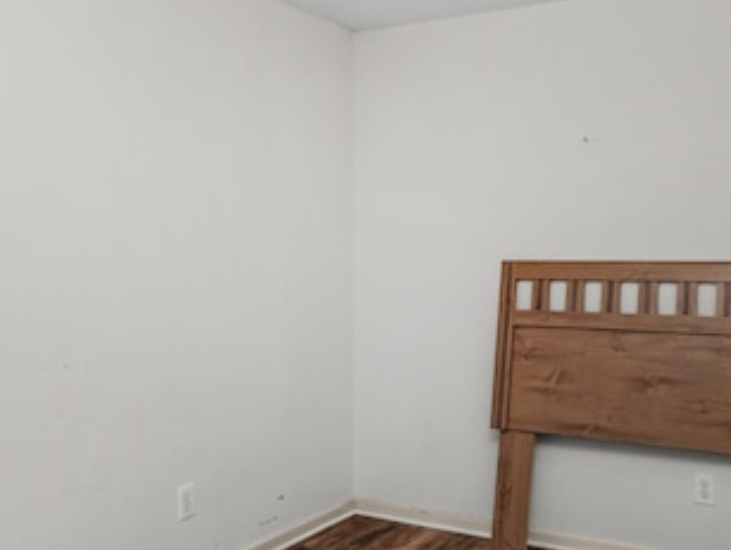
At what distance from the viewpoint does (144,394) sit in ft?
9.42

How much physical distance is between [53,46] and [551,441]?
2359 mm

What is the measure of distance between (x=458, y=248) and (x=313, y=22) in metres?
1.22

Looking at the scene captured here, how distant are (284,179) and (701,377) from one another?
6.18 feet

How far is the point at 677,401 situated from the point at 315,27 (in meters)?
2.25

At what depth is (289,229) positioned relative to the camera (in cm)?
347

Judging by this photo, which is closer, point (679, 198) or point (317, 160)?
point (679, 198)

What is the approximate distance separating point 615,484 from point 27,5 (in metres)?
2.70

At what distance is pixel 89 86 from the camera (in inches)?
105

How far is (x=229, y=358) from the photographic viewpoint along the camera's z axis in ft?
10.5

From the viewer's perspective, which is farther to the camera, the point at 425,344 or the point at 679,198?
the point at 425,344

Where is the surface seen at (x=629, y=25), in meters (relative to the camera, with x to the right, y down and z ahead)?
(1.08, -1.02, 3.05)

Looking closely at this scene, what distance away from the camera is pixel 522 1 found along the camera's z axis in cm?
326

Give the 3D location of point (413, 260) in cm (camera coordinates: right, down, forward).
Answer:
(24, -7, 369)

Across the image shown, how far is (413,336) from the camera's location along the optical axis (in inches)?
145

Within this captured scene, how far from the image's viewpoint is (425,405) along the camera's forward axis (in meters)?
3.66

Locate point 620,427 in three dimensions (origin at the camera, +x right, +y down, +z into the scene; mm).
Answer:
(998, 594, 2982)

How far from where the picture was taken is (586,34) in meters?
3.16

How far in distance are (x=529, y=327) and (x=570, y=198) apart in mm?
571

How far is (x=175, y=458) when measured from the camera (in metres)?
2.99
